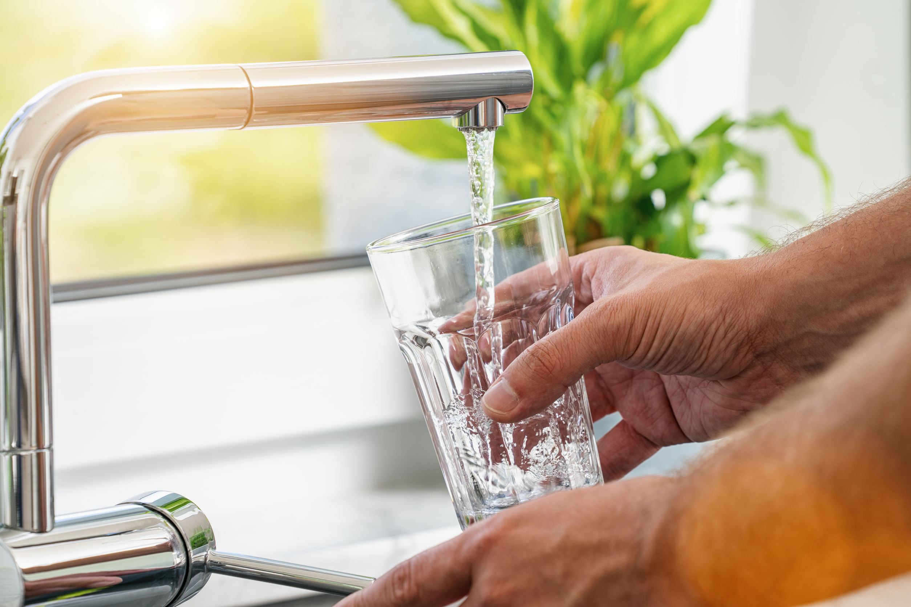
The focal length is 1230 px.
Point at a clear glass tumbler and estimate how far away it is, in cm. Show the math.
Pixel: (488, 348)
Edge pixels: (460, 217), (517, 501)
Apparent size = sqrt((517 - 460)^2 + (501 - 217)^2) = 290 px
Real size ≈ 12.1 cm
Depth = focal length * real size / apparent size = 1230 * 12.1 / 290 = 51.3 cm
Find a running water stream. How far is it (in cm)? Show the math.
Pixel: (484, 241)
Edge pixels: (478, 128), (486, 389)
Apparent size = sqrt((486 - 478)^2 + (389 - 128)^2) = 261 px
Real size ≈ 10.8 cm
Depth = focal length * real size / apparent size = 1230 * 10.8 / 261 = 50.9 cm
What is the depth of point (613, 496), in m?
0.444
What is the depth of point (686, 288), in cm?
55.8
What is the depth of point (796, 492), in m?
0.399
